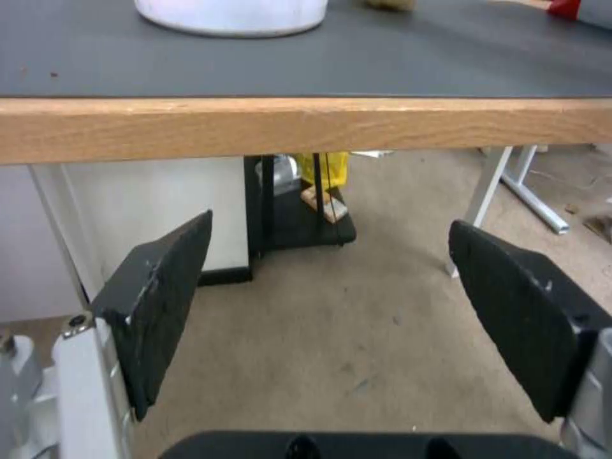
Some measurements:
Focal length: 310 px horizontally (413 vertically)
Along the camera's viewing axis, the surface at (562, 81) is 25.5 centimeters out.
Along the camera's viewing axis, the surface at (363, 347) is 98.4 centimeters out.
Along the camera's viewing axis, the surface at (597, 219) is 156.4 centimeters out.
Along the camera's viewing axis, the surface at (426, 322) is 106.2 centimeters out.
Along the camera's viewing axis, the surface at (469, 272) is 10.6 centimeters out.
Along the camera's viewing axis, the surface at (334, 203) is 133.6 centimeters out.
